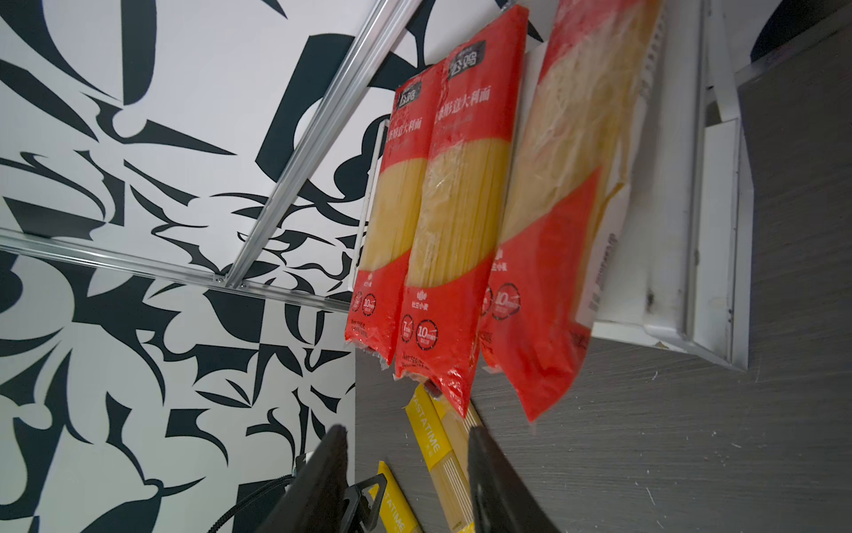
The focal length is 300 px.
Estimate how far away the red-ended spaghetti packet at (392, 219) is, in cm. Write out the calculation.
Physical size ≈ 28.0 cm
Endpoints: (368, 348), (421, 73)
Apparent size = √((421 − 368)² + (348 − 73)²) = 280 px
Depth = focal length × physical size / apparent size = 300 × 28.0 / 280 = 30.0 cm
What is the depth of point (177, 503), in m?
0.660
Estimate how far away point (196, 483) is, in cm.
69.1
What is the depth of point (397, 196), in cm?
31.0
